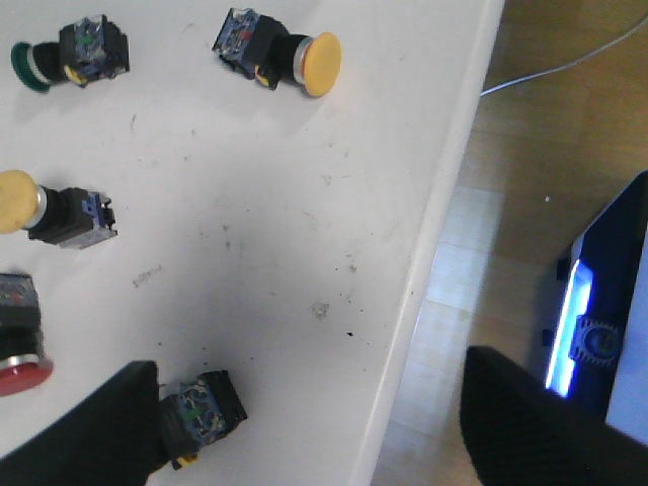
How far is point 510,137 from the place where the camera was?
3.823 feet

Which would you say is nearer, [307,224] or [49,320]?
[307,224]

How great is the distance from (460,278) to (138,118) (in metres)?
0.89

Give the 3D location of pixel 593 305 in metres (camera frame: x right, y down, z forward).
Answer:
(0.435, 0.136, 0.808)

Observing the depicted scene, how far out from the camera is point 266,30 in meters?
0.31

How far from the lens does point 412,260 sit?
0.30 m

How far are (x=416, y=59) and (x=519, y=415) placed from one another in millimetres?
269

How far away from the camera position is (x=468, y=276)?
1.11 m

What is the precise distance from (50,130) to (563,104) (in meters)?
1.10

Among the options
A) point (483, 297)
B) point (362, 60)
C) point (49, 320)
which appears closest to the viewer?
point (362, 60)

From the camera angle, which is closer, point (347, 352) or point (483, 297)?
point (347, 352)

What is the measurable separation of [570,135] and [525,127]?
3.80 inches

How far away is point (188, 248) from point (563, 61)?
1.15 metres

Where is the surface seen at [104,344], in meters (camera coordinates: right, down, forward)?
(-0.150, 0.085, 0.342)

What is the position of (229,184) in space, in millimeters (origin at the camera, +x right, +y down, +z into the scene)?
(-65, -25, 338)

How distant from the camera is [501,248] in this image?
1.11 metres

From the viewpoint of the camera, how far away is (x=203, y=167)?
34.5 cm

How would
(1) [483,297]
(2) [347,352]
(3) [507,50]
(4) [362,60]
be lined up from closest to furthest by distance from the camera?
(2) [347,352] → (4) [362,60] → (1) [483,297] → (3) [507,50]

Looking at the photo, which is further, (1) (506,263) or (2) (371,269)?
(1) (506,263)

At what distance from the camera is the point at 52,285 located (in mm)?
361

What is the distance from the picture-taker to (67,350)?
34.8 centimetres

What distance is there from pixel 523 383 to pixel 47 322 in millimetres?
358

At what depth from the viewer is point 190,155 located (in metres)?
0.35
